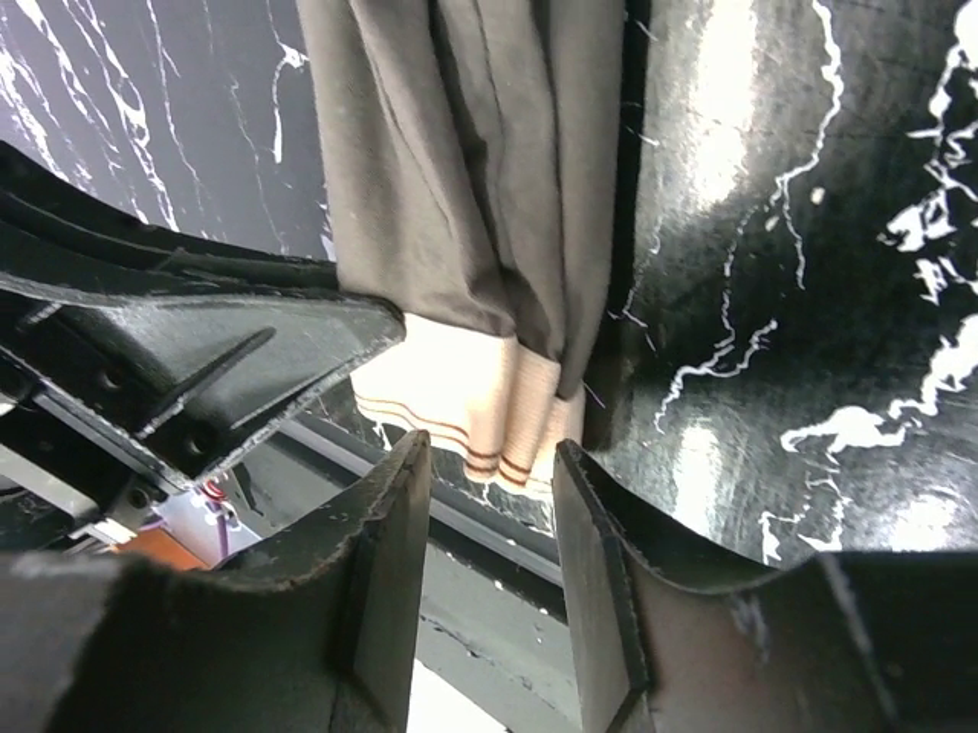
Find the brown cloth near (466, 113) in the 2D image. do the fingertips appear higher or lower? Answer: lower
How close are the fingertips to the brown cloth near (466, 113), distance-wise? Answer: 7.7 centimetres
